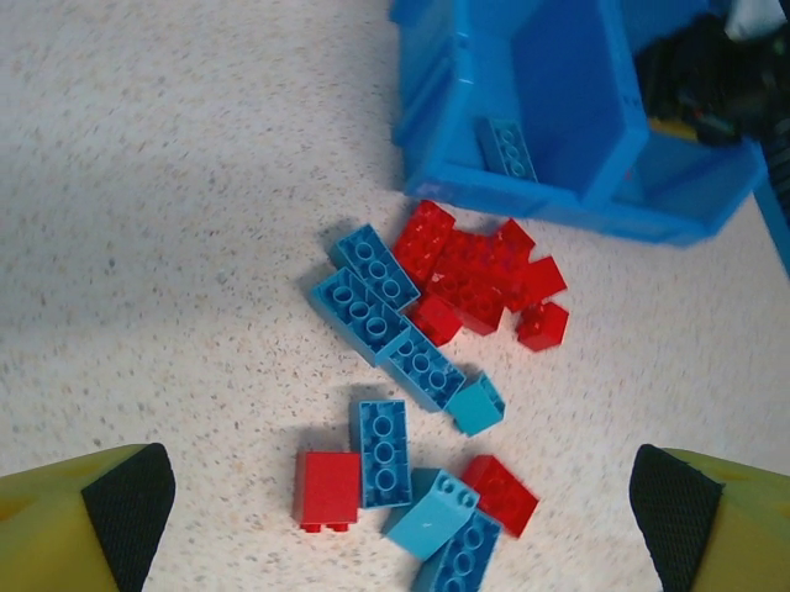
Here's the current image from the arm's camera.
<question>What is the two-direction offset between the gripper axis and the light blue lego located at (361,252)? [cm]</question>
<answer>3.0cm left, then 5.6cm down.</answer>
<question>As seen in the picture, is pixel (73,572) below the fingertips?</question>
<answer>Yep.</answer>
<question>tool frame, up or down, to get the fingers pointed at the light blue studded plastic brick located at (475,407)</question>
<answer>Down.</answer>
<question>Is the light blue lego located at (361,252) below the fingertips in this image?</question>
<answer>Nope.</answer>
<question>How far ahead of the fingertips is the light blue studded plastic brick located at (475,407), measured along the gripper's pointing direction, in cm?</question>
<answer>19.2cm.</answer>
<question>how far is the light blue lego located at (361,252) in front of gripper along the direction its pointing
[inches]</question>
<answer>9.9in.</answer>
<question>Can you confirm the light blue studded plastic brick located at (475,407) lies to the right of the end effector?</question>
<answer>Yep.</answer>
